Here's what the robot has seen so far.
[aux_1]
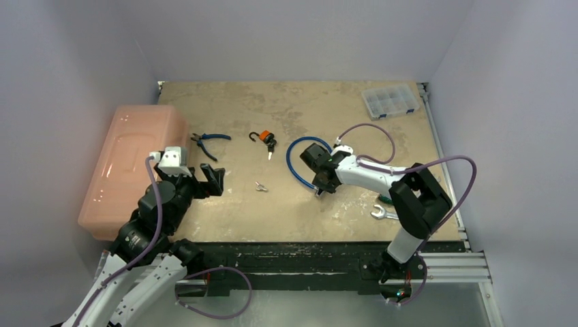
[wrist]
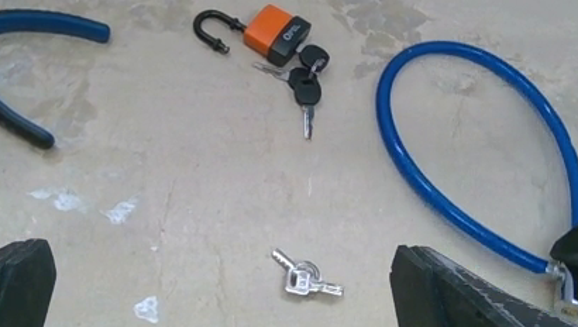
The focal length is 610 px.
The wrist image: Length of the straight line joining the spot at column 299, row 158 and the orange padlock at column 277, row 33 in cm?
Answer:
Around 10.6 centimeters.
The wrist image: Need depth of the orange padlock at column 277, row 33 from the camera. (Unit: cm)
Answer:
Around 49.6 centimeters.
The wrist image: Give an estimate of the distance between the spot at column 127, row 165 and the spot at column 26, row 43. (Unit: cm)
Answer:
Around 12.8 centimeters.
